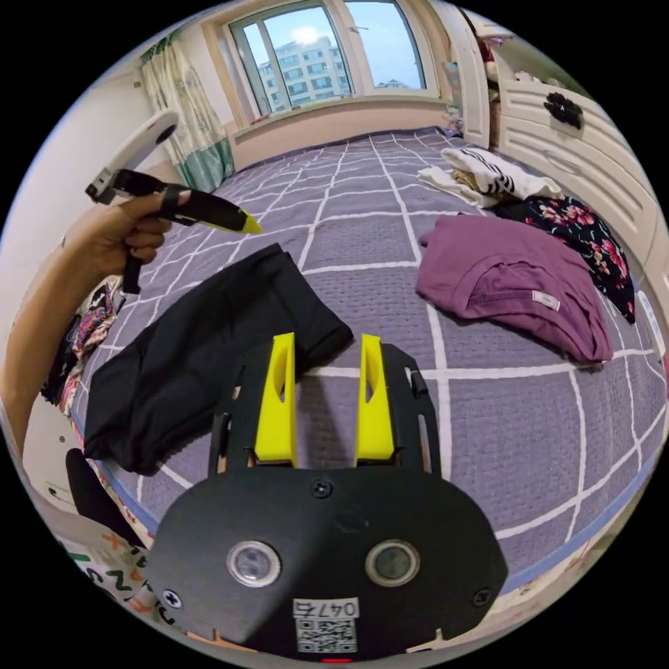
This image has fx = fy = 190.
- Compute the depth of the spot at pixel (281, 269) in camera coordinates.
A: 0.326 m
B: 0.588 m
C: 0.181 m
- A
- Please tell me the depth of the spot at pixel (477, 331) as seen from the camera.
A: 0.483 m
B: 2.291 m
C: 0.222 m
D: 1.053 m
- C
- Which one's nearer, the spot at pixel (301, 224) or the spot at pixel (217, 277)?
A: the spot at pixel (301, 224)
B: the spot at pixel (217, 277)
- B
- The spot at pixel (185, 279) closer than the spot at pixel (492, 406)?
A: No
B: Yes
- A
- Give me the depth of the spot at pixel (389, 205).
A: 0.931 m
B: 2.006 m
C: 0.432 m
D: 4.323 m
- C
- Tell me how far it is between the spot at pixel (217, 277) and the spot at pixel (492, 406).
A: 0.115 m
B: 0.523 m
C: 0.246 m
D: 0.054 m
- B
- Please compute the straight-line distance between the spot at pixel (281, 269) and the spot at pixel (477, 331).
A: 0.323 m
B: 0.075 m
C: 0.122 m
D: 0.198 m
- A
